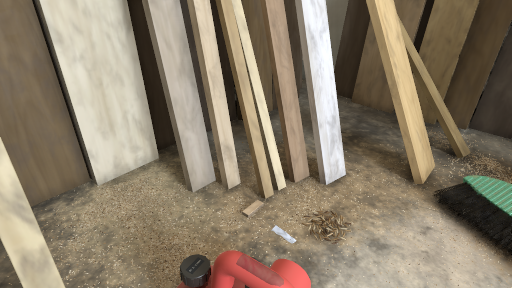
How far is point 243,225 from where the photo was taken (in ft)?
2.295

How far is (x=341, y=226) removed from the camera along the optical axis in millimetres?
704

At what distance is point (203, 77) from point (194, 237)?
0.357 metres

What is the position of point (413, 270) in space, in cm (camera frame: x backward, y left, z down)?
(-60.9, -30.9, 24.8)

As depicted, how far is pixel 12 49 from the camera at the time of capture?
628 millimetres

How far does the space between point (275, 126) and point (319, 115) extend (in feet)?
1.203

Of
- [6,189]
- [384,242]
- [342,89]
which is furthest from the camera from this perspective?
[342,89]

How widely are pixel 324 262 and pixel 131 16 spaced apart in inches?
29.34

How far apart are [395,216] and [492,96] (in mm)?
718

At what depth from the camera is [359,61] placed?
1.346 meters

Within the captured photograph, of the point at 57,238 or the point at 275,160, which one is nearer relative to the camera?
the point at 57,238

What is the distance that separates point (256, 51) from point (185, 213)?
2.087ft

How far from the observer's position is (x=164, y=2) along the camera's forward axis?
2.153 feet

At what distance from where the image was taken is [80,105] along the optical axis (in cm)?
72.0

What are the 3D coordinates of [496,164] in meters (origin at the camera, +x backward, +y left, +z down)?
(-0.963, -0.746, 0.064)

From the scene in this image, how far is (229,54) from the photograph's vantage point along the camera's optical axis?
0.704 m

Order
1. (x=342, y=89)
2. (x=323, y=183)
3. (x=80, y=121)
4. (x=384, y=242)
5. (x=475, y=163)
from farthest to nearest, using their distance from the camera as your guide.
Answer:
(x=342, y=89) > (x=475, y=163) > (x=323, y=183) > (x=80, y=121) > (x=384, y=242)

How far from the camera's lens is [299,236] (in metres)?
0.676

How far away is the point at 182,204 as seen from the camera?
29.64 inches

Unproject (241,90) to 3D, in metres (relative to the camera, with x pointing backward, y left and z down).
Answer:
(-0.713, 0.033, -0.123)

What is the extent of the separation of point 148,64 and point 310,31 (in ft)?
1.473

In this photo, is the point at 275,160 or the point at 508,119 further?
the point at 508,119

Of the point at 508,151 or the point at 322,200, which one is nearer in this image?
the point at 322,200
